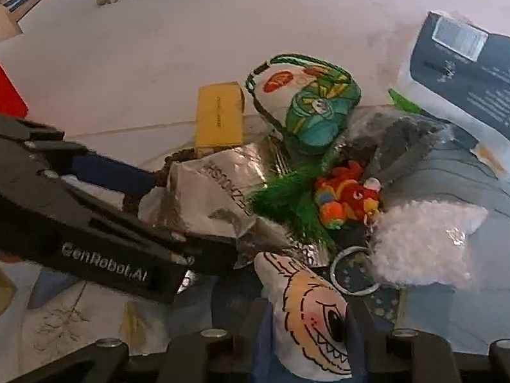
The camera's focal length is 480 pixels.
<question>Can you estimate how wide the orange toy located at (343, 197) actually is? A rough figure will do.</question>
<answer>37 mm.</answer>
<question>The orange toy located at (343, 197) — depth? A rough figure will do.</question>
<answer>259 mm.</answer>
